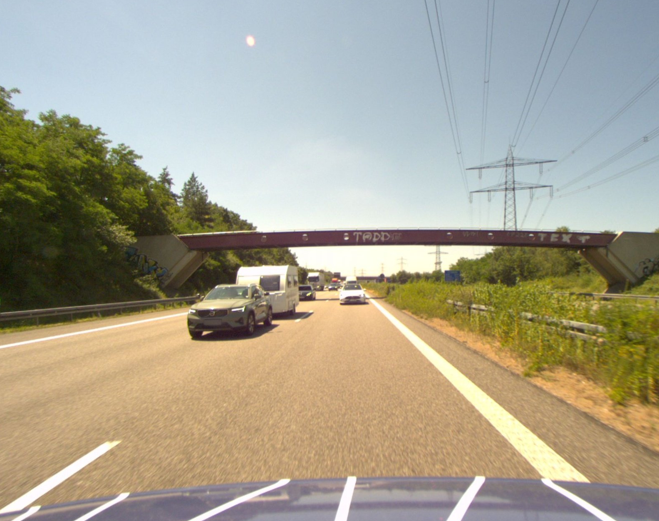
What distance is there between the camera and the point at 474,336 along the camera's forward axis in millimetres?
10356

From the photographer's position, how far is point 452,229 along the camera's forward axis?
36.3 m

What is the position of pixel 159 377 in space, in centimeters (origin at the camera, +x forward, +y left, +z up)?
(716, 315, -221)

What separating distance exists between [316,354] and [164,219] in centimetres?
4127

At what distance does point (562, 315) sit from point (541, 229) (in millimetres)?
33256

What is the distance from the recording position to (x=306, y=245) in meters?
39.4

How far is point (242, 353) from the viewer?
9.29 metres

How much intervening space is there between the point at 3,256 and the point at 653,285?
47.9 meters

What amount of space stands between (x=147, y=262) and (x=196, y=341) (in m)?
29.5

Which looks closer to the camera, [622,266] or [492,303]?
[492,303]

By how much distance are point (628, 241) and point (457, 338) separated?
35.5m

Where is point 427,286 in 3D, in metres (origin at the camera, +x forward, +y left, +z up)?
(21.02, -5.67, -1.51)

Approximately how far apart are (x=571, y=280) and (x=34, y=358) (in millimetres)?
61995

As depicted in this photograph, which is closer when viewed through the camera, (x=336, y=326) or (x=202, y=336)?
(x=202, y=336)

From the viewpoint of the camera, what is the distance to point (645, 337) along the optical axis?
4823 millimetres

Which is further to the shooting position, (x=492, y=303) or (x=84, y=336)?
(x=84, y=336)

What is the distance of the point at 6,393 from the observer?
21.1 ft

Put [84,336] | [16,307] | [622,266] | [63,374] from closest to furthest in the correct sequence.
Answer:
[63,374], [84,336], [16,307], [622,266]

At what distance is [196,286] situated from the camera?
148 ft

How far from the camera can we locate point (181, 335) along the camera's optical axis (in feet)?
43.5

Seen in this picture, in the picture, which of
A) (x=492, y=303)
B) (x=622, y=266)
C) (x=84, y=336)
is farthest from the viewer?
(x=622, y=266)

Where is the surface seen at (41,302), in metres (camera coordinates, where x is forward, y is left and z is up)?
(22.86, 16.46, -2.50)

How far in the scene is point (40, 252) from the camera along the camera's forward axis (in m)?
23.2
